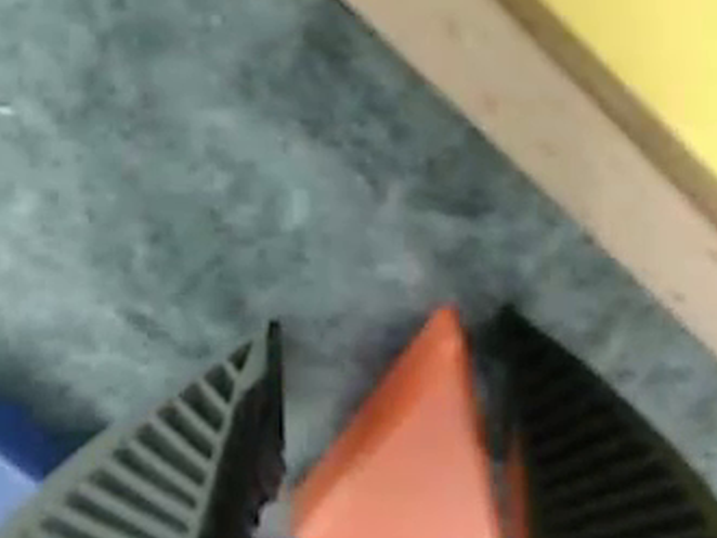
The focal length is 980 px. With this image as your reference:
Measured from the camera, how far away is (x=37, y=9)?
0.094 metres

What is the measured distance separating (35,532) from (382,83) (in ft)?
0.174

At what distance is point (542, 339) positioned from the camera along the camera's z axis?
11.0 cm

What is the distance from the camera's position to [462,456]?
10.9 centimetres

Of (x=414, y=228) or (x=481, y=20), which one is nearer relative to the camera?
(x=481, y=20)

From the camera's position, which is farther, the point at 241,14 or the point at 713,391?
the point at 713,391

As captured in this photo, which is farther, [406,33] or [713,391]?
[713,391]

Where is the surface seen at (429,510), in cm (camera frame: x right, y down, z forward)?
(0.8, 2.8, 11.4)

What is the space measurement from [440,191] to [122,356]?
43 millimetres

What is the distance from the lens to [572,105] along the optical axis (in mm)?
89

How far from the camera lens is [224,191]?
0.104 metres

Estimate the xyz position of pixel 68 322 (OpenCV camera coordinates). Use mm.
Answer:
(-33, 6, 114)

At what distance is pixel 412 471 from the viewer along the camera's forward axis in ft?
0.363

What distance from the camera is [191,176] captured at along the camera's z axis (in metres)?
0.103

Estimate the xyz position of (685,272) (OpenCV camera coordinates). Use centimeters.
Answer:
(3.3, 0.0, 9.8)

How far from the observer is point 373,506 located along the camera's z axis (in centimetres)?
11.3

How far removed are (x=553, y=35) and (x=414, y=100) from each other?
0.051 ft

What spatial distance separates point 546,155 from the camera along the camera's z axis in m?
0.091

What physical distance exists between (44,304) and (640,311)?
0.222 ft

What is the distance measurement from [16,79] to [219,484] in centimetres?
4.5
